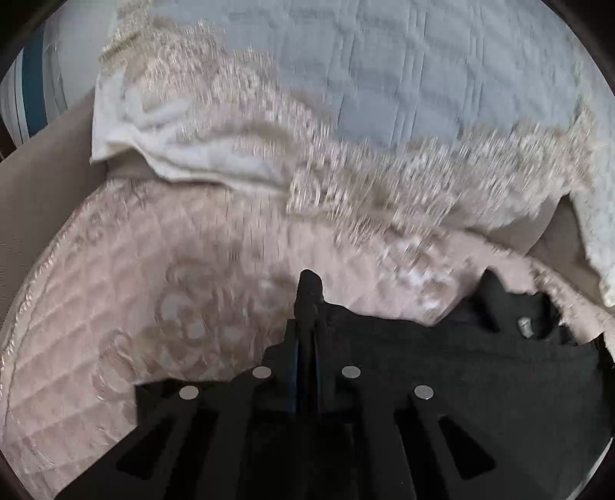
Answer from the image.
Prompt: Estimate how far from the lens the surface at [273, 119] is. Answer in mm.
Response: 168 mm

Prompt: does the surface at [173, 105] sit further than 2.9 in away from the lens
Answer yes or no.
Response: yes

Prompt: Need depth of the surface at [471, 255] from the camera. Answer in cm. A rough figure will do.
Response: 22 cm

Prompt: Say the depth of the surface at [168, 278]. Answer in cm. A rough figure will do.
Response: 15 cm

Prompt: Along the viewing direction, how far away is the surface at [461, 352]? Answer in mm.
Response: 130 mm

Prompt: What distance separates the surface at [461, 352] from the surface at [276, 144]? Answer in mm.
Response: 213 mm

